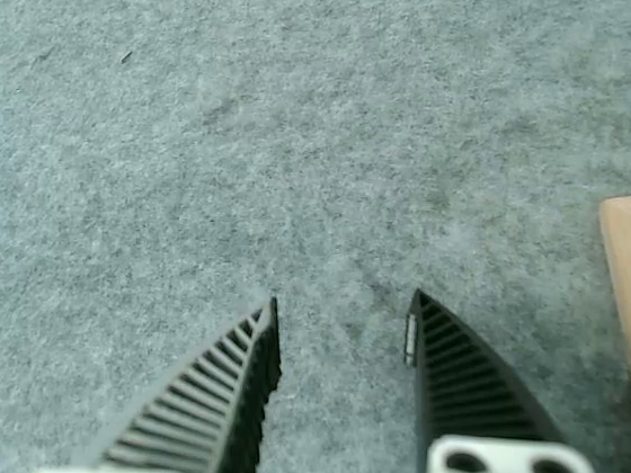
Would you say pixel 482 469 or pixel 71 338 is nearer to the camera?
pixel 482 469

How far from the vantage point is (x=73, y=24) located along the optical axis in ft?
1.05

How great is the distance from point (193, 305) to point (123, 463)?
0.12 metres

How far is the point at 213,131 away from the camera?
0.24 m

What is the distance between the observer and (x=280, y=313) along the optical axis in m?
0.19

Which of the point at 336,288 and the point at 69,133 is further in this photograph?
the point at 69,133

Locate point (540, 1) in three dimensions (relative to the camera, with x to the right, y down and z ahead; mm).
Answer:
(97, -101, 217)

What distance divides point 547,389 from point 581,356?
0.57 inches

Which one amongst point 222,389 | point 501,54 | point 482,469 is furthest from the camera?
point 501,54

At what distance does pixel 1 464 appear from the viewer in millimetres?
193

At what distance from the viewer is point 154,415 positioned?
92 mm

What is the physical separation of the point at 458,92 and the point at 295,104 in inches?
2.83

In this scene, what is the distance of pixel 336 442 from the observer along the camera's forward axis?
15.8 cm

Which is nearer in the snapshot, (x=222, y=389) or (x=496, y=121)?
(x=222, y=389)

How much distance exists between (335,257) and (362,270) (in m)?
0.01

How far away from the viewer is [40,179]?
0.857 feet

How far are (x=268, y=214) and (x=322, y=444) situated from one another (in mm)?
93

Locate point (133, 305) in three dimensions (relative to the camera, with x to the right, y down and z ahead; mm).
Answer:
(-75, 29, 213)

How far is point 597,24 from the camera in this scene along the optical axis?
20.1cm

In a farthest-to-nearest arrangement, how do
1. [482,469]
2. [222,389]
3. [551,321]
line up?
1. [551,321]
2. [222,389]
3. [482,469]

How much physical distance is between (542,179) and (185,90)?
17.4cm

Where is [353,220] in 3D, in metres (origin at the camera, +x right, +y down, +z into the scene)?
(0.015, -0.006, 0.198)

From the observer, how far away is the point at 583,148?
18.0 cm
